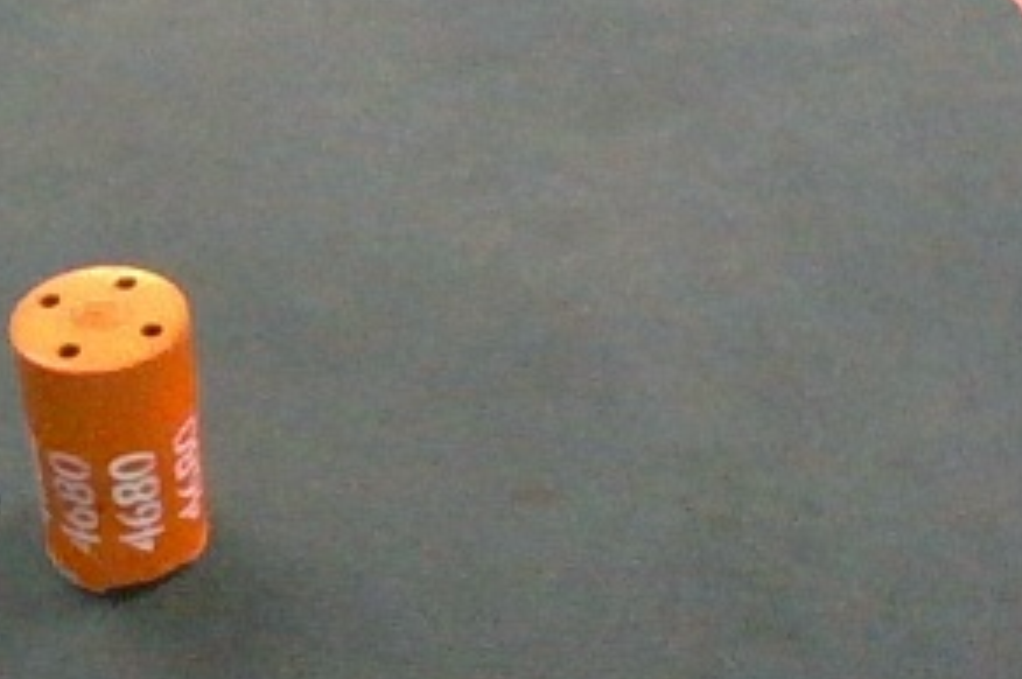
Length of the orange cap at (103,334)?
8.7 centimetres

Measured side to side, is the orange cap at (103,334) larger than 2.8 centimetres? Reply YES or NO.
YES

